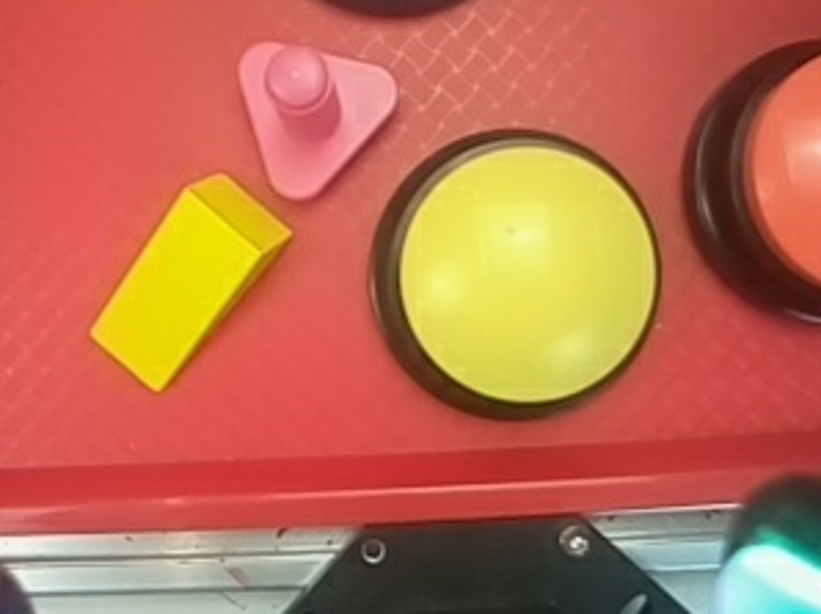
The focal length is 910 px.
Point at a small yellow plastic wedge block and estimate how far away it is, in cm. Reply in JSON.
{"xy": [191, 282], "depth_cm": 26.2}
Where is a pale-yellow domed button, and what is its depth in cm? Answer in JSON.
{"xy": [513, 273], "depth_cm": 24.4}
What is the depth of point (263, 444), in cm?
27.7
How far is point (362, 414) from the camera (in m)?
0.277
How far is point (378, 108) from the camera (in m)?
0.268
